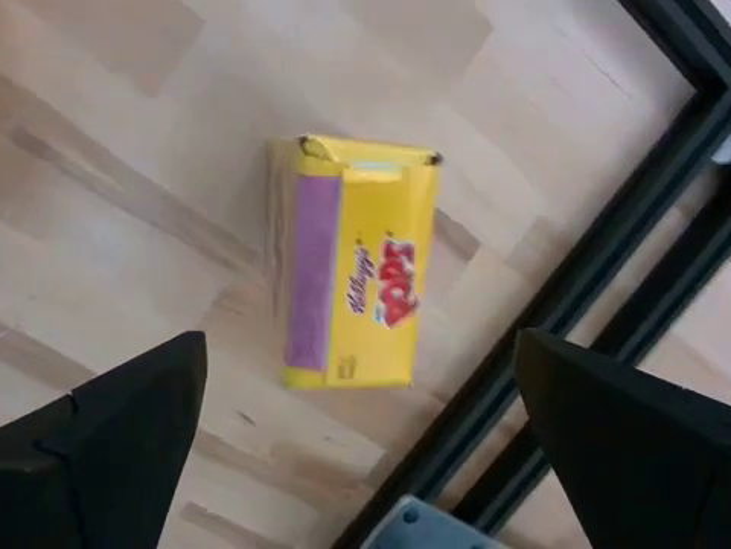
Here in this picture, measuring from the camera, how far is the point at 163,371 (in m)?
0.08

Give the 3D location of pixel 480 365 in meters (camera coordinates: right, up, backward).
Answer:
(0.068, -0.054, -0.301)

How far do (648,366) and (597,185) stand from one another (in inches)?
4.85

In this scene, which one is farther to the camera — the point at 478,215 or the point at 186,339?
the point at 478,215

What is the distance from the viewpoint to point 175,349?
0.09m

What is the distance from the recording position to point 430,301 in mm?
283

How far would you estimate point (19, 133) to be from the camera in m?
0.21

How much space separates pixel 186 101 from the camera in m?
0.23

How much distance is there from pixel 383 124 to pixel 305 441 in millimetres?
182

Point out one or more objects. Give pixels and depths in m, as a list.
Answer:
- yellow cereal box (354, 263): 0.132 m
- black frame rail (634, 229): 0.284 m

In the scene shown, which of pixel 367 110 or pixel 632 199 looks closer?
pixel 367 110

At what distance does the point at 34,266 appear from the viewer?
0.23m

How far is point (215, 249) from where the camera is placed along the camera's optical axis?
0.25 m

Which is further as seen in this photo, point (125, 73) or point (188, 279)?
point (188, 279)

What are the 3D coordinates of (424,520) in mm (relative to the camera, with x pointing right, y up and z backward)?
(34, -145, -294)

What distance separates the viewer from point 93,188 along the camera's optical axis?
225 mm

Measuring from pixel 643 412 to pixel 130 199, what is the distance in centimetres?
22.7

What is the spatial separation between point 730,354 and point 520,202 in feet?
0.62
